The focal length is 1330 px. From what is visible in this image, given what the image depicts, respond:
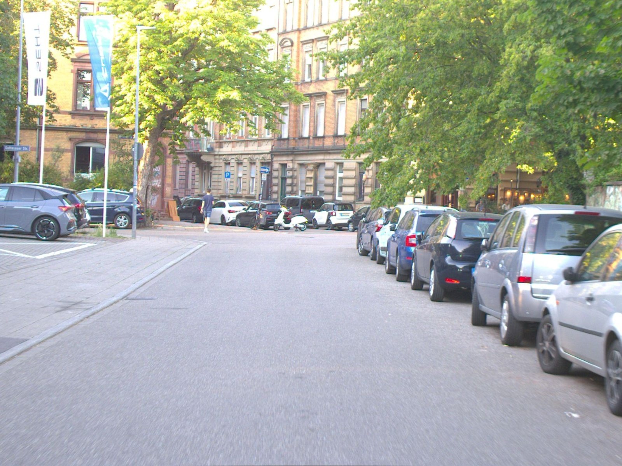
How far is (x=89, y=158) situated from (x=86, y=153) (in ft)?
11.5

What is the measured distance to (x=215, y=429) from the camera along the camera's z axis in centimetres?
871

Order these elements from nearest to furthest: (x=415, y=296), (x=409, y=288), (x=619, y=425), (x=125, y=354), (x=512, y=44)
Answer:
1. (x=619, y=425)
2. (x=125, y=354)
3. (x=415, y=296)
4. (x=409, y=288)
5. (x=512, y=44)

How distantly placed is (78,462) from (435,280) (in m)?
17.0

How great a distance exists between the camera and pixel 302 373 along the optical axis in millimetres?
11666

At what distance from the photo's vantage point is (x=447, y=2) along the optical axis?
32857 millimetres

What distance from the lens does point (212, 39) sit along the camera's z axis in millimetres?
56446

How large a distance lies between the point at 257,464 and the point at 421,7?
26946 millimetres

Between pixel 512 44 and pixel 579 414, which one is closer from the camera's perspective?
pixel 579 414

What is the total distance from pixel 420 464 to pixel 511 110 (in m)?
27.4

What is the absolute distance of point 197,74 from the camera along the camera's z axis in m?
57.7

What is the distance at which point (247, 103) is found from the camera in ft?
208

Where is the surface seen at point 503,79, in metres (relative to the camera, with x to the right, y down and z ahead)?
(4.71, -3.75, 32.70)

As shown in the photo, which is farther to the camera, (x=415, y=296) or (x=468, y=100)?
(x=468, y=100)

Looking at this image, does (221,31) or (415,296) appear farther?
(221,31)

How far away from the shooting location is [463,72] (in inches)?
1348

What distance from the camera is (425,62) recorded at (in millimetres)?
33479

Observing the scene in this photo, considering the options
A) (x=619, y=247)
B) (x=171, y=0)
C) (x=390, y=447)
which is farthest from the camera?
(x=171, y=0)

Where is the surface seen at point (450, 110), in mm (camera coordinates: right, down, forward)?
(3620, -3157, 34539)

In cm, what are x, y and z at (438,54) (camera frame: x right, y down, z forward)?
(319, -444, 3333)

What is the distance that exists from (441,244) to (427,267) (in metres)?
2.30

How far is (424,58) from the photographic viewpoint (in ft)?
105

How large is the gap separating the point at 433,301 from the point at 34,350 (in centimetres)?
978
